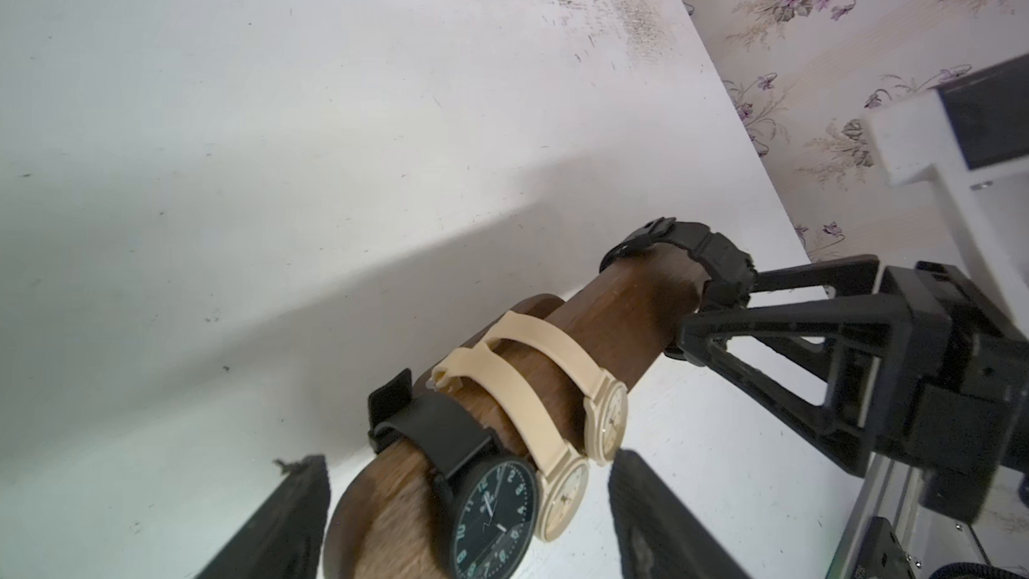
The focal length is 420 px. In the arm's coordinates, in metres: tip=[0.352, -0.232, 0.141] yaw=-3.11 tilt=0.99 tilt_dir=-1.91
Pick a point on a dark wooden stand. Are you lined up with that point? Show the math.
Dark wooden stand: pixel (383, 570)
Where the gripper would land, going straight down: (397, 464)
Offset right in the image ≈ -0.003 m
Offset up in the image ≈ -0.027 m
Image right, in the arm's axes = (cos(yaw), sin(yaw)) = (cos(-3.11), sin(-3.11)) = (-1.000, -0.032)
Image up, in the arm's axes = (-sin(yaw), cos(yaw)) = (0.032, -1.000)
Move = offset right × image right + offset up × image up = -0.003 × (-1.000, -0.032) + (-0.027) × (0.032, -1.000) = (0.002, 0.027) m
Goal = tip + move = (0.352, -0.232) + (0.002, 0.027) = (0.354, -0.205) m
Length of the move = √(0.002² + 0.027²) = 0.027 m
Lined up (within 0.02 m)? 0.027 ≥ 0.02, so no
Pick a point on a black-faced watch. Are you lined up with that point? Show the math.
Black-faced watch: pixel (486, 484)
Where the gripper would land, going straight down: (397, 464)
Offset right in the image ≈ 0.026 m
Offset up in the image ≈ -0.006 m
Image right, in the arm's axes = (cos(yaw), sin(yaw)) = (cos(-3.11), sin(-3.11)) = (-1.000, -0.032)
Image up, in the arm's axes = (-sin(yaw), cos(yaw)) = (0.032, -1.000)
Move = offset right × image right + offset up × image up = 0.026 × (-1.000, -0.032) + (-0.006) × (0.032, -1.000) = (-0.026, 0.005) m
Goal = tip + move = (0.352, -0.232) + (-0.026, 0.005) = (0.326, -0.227) m
Length of the move = √((-0.026)² + 0.005²) = 0.026 m
Lined up (within 0.02 m)? 0.026 ≥ 0.02, so no
